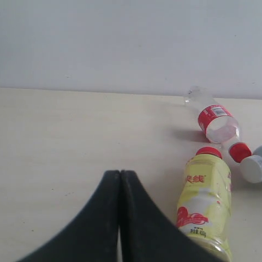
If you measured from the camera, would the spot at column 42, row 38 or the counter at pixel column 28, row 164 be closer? the counter at pixel column 28, row 164
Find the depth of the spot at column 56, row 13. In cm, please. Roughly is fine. 57 cm
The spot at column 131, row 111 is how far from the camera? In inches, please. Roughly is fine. 24 in
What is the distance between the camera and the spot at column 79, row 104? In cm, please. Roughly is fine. 61 cm
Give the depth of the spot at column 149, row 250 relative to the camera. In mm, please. 63 mm
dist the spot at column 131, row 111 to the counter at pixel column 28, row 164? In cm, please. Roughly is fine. 27 cm
